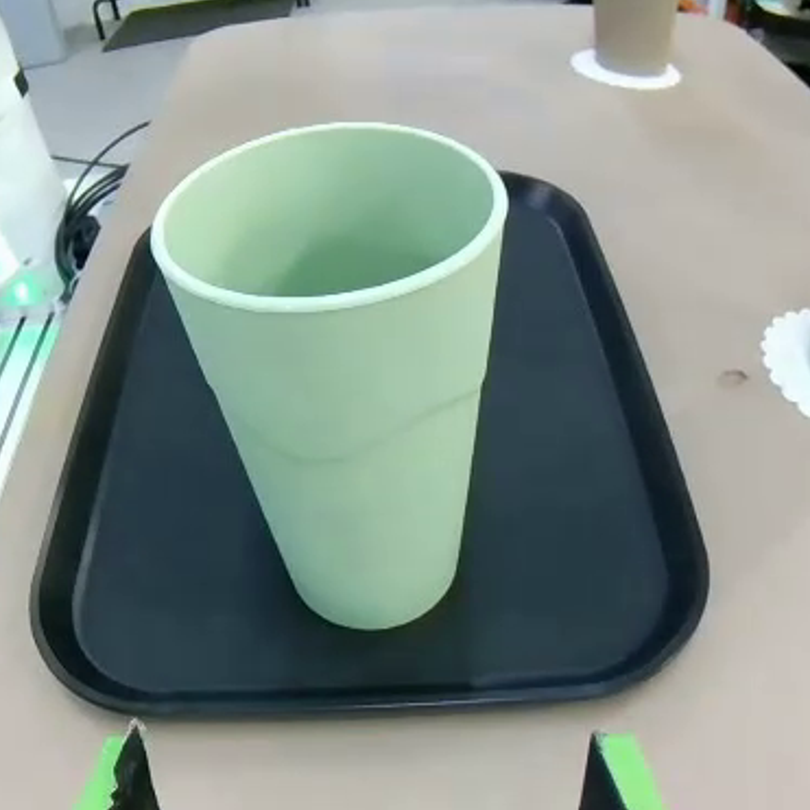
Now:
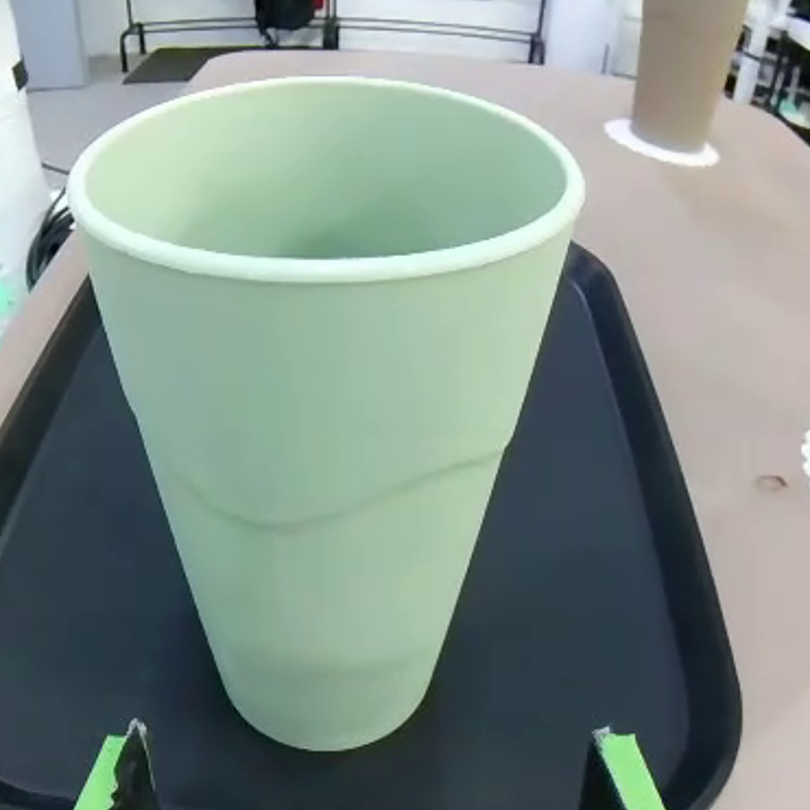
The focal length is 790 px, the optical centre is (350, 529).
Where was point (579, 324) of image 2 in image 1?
[557, 257]
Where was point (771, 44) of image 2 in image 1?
out of view
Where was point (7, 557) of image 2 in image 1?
[104, 515]
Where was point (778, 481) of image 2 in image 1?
[740, 375]
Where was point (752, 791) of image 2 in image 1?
[725, 633]
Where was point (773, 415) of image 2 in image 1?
[735, 318]
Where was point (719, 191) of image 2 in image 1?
[679, 111]
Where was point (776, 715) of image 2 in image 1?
[743, 571]
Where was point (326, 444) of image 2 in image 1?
[353, 404]
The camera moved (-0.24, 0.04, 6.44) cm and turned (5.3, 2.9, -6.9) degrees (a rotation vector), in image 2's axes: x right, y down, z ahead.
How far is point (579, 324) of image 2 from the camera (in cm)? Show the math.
Match in image 1: (557, 257)
Lens distortion: too large to triangulate
Estimated depth: about 36.9 cm
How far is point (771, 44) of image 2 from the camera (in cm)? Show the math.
Match in image 1: out of view, so can't triangulate
Estimated depth: about 211.9 cm
